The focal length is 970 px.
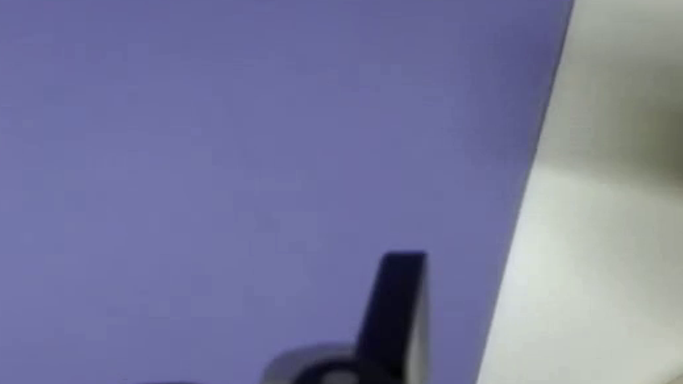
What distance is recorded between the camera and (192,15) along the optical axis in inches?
9.79

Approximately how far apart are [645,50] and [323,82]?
0.260 ft

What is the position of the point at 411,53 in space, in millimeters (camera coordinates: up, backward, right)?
(34, -235, 17)

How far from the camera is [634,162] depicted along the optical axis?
22.5 cm

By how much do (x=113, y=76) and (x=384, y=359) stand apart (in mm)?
154

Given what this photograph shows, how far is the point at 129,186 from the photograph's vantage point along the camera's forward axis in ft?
0.86

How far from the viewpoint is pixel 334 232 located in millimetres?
250

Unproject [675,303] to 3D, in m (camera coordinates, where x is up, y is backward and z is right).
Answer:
(-0.028, -0.229, 0.082)

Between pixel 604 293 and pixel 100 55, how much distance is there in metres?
0.14

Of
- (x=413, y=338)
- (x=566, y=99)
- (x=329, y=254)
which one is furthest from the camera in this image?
(x=329, y=254)

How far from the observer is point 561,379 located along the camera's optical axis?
0.24 meters

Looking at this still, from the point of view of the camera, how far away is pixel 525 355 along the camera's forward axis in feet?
0.80

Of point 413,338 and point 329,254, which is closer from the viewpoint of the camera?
point 413,338

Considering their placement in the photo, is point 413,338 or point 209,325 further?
point 209,325

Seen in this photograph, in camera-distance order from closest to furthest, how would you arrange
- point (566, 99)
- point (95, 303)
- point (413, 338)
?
point (413, 338), point (566, 99), point (95, 303)

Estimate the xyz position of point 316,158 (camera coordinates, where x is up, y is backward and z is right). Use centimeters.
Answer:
(0.8, -24.8, -0.6)

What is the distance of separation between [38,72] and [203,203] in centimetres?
5.3

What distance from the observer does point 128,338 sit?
0.27 meters

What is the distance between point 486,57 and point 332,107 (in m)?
0.04

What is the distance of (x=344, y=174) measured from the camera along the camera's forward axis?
0.808ft

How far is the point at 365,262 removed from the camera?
250 millimetres

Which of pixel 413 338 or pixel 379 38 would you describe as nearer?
pixel 413 338
